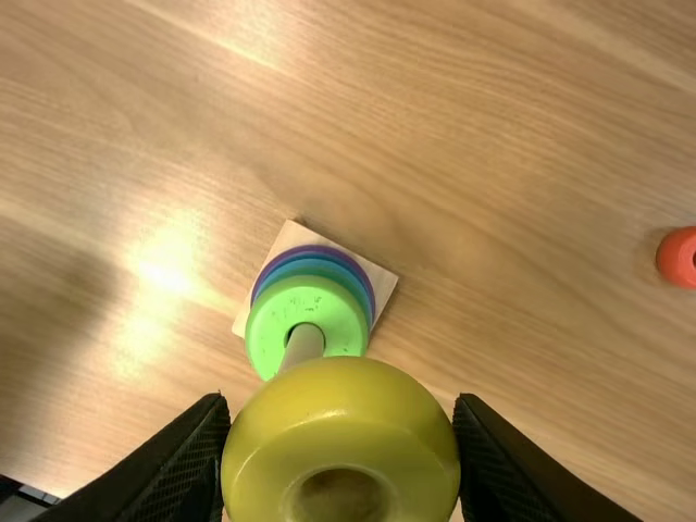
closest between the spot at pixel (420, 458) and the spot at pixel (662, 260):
spot at pixel (420, 458)
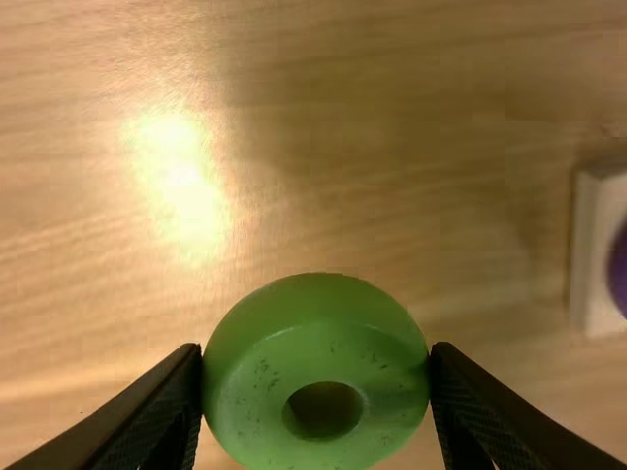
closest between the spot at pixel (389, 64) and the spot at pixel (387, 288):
spot at pixel (389, 64)
